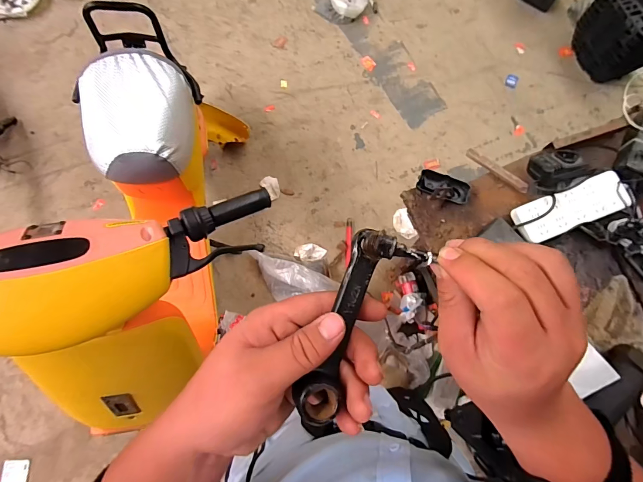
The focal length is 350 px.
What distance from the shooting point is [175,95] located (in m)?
0.956

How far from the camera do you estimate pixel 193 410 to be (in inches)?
8.25

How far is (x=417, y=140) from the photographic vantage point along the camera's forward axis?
5.505ft

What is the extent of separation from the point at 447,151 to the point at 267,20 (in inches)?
48.50

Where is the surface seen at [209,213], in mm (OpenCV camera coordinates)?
(-173, -42, 538)

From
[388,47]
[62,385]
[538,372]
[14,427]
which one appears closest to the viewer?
[538,372]

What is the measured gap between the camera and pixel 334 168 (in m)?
1.621

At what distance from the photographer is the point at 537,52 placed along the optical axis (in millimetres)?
1865

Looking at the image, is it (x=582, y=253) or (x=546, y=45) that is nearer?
(x=582, y=253)

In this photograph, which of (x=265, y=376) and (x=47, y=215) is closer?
(x=265, y=376)

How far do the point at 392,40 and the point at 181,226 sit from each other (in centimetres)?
180.0

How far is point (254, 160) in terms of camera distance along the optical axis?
1.630 metres

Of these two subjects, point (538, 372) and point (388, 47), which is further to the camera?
point (388, 47)

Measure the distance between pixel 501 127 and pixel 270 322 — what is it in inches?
72.65

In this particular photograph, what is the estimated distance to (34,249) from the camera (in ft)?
1.483

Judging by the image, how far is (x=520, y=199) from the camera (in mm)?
791

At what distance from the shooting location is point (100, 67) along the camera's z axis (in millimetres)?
909

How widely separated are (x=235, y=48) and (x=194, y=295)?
138.8 centimetres

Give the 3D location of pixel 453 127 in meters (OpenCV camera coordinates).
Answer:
(0.641, -0.556, 1.706)

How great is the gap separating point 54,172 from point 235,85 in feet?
3.025

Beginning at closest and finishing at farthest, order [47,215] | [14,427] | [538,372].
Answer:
[538,372] → [14,427] → [47,215]

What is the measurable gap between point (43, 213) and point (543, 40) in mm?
2618

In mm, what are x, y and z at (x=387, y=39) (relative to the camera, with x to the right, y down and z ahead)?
(353, -1079, 1868)
